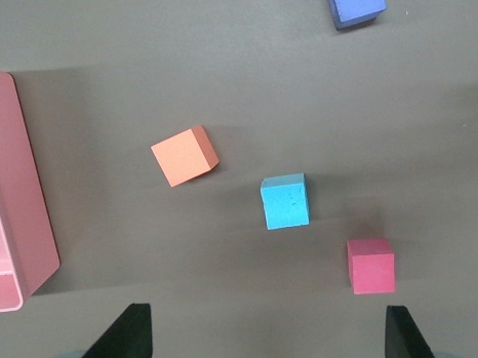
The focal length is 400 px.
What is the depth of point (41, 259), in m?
0.572
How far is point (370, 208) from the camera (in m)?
0.599
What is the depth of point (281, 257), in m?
0.614
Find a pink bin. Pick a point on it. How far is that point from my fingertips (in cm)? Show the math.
Where the fingertips would meet: pixel (270, 314), depth ≈ 16.4 cm
Pink bin: pixel (10, 252), depth ≈ 50.6 cm
Ahead = object depth − fingertip depth = 50.6 − 16.4 = 34.2 cm
Right of the fingertips ≈ -35.6 cm
Down from the fingertips ≈ 5.1 cm
Straight-line distance = √(ahead² + right² + down²) = √(34.2² + (-35.6)² + 5.1²) = 49.6 cm
